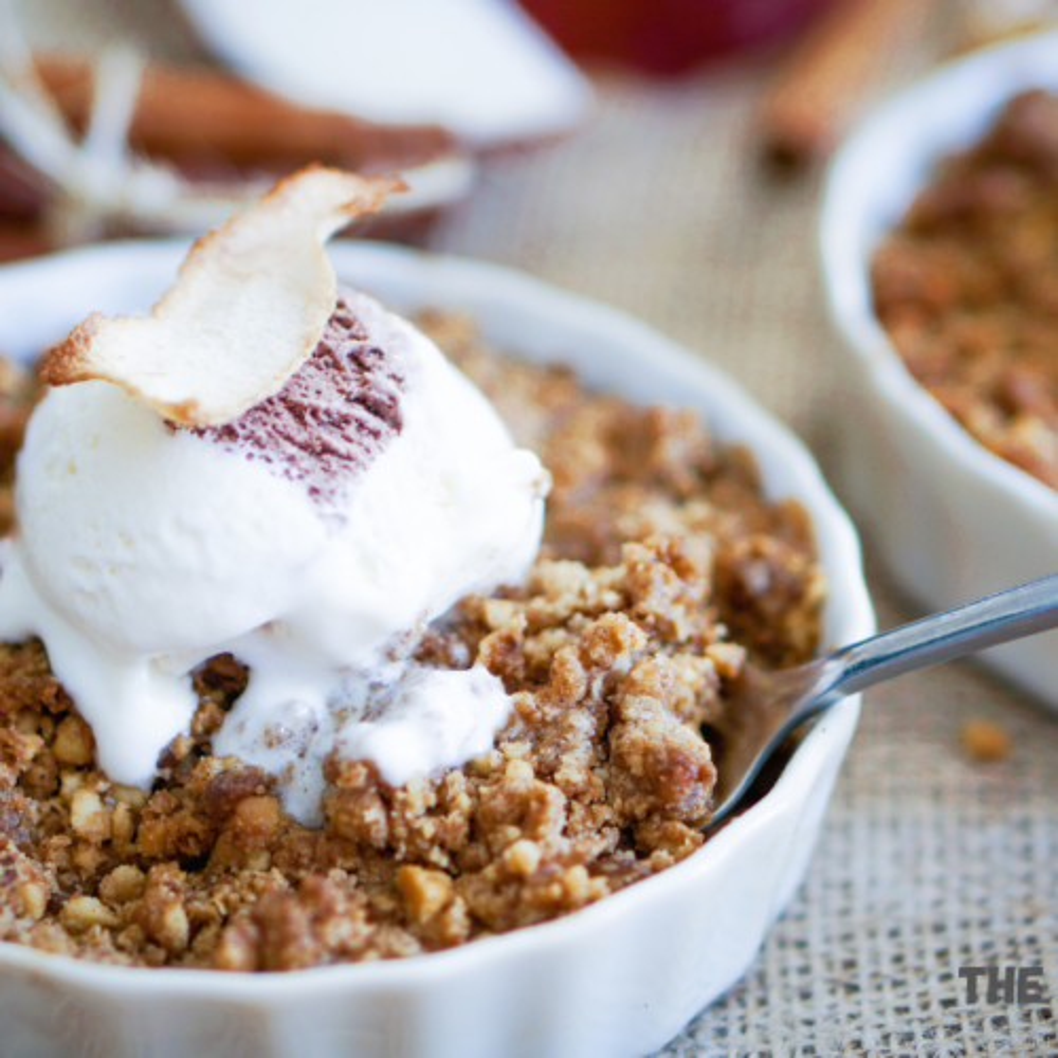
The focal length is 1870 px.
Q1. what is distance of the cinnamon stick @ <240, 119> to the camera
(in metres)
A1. 0.32 metres or so.

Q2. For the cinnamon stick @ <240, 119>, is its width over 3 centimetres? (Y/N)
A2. N

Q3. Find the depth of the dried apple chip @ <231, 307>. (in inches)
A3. I'd estimate 9 inches.

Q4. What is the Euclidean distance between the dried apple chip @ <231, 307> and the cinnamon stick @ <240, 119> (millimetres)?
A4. Just about 111 millimetres.

